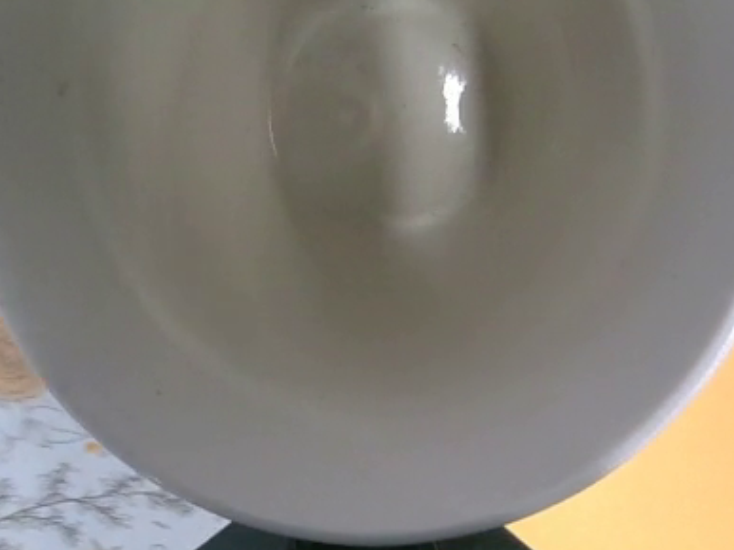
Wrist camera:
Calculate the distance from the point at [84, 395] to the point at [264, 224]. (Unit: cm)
4.9

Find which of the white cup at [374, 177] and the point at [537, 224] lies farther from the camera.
white cup at [374, 177]

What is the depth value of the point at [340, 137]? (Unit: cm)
14.3

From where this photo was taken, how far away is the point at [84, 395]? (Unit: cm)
8.1

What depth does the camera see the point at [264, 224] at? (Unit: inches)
4.8

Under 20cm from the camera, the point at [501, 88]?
Yes.

